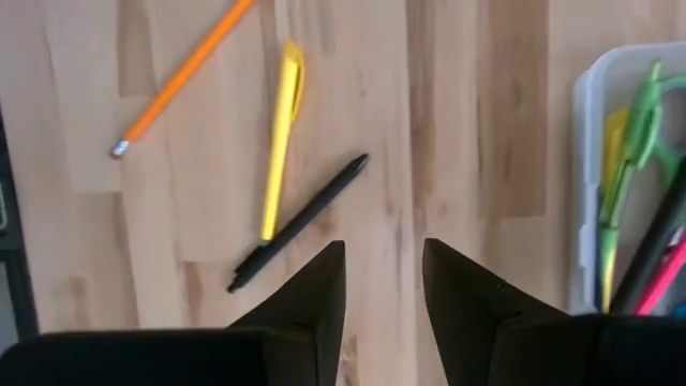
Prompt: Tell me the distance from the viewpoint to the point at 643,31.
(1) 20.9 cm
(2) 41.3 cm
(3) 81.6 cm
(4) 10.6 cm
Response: 1

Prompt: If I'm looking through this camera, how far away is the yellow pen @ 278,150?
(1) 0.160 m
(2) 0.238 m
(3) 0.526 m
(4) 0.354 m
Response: 2

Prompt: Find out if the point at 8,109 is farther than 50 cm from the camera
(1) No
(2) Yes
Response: 1

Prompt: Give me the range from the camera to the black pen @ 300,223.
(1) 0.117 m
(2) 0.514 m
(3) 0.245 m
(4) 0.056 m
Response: 3

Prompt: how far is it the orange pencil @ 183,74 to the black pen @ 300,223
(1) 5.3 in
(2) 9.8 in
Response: 1

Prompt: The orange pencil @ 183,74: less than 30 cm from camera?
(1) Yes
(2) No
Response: 1

